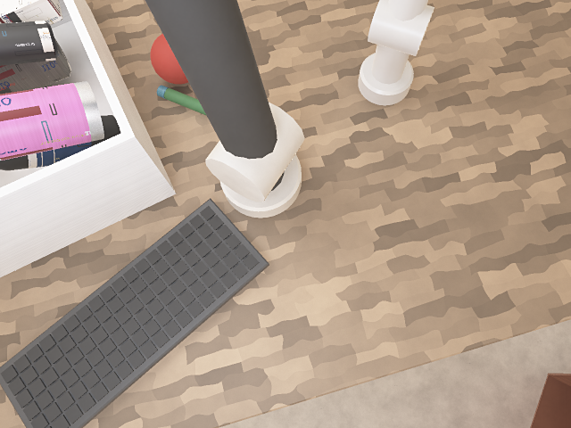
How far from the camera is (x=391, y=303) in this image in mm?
584

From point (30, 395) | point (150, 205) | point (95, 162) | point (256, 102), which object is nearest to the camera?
point (256, 102)

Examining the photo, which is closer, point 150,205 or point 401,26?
point 401,26

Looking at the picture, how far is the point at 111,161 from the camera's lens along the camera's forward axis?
51.0cm

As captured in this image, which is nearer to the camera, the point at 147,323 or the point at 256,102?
the point at 256,102

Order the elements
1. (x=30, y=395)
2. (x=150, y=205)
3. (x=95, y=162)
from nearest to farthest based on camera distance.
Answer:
1. (x=95, y=162)
2. (x=30, y=395)
3. (x=150, y=205)

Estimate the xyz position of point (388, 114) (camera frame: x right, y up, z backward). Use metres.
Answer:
(0.160, 0.155, -0.681)

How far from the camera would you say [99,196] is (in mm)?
560

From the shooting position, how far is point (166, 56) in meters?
0.650

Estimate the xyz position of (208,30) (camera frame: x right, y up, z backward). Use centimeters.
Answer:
(-6.0, 14.3, -34.2)

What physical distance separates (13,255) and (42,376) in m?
0.163

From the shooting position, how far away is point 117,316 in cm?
57.5

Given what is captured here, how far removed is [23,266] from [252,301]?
0.330 metres

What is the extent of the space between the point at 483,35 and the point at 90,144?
63.6 cm

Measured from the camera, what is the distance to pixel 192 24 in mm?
333

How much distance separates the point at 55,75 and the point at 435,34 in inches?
24.22

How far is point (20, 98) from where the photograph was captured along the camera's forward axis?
1.556 ft

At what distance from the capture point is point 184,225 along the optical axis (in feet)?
2.027

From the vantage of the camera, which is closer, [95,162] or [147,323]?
[95,162]

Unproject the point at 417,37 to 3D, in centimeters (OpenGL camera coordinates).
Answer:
(16.5, 22.3, -55.0)

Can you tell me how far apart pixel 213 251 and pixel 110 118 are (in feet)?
0.758

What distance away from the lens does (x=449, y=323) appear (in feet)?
1.880

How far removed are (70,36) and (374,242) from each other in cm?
61.8
